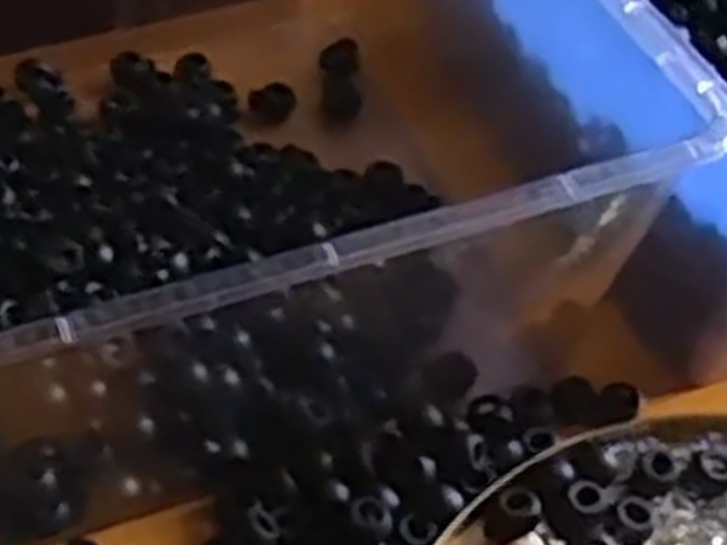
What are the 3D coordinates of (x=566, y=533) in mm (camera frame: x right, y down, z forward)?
(74, 96, 455)

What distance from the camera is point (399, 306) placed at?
0.516 meters

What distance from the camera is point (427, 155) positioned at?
0.582 metres

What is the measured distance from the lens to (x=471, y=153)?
0.575m

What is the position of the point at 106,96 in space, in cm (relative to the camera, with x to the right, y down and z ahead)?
(-12.3, -8.4, 58.4)

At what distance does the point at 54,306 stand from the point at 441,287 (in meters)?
0.161

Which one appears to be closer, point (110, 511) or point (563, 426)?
point (110, 511)

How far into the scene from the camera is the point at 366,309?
51.3 centimetres

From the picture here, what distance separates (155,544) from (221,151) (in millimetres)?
195

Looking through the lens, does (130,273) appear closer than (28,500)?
No

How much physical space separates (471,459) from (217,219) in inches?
6.08

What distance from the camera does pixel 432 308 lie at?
51.8 centimetres

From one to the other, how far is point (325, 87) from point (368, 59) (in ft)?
0.085

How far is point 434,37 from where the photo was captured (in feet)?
1.996

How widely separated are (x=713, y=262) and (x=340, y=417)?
14.9cm

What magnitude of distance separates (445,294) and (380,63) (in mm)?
148

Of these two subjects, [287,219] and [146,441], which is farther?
[287,219]

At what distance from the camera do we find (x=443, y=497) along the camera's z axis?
0.451 meters

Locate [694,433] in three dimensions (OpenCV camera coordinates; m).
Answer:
(0.129, 0.063, 0.490)

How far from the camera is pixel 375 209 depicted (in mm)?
551

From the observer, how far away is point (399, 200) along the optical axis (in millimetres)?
559
